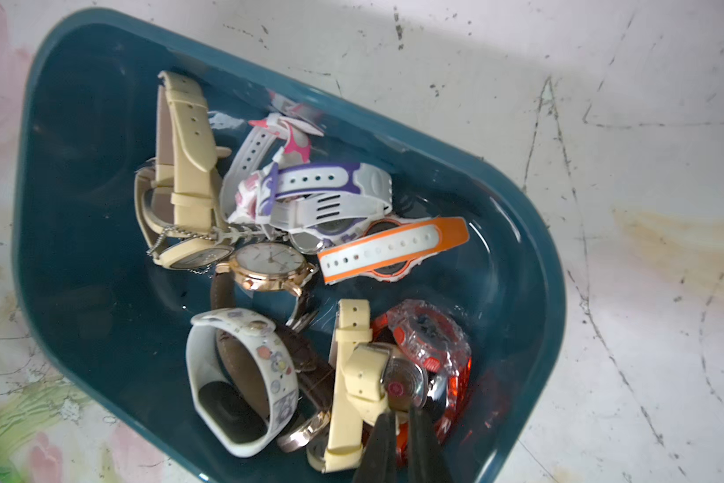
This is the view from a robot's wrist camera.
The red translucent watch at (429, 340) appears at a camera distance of 13.0 cm.
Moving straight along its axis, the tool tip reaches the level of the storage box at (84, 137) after 10.2 cm.
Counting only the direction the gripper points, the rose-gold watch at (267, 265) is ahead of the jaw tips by 7.1 cm.
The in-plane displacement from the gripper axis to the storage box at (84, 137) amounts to 16.6 cm left and 7.2 cm up.
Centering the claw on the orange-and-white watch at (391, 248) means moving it 0.4 cm left and 3.5 cm up.
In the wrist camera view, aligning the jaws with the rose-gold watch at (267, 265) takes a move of 6.7 cm left and 1.8 cm up.
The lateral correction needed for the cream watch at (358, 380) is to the left.
